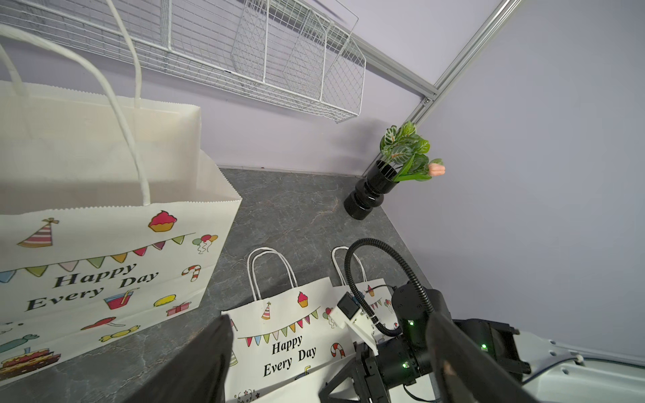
fingers to the bag at (287, 342) forward along the approach axis = 0.191 m.
required lateral move for the bag at (287, 342) = Left.
Up or down in image to aim the gripper at the bag at (287, 342) = Down.
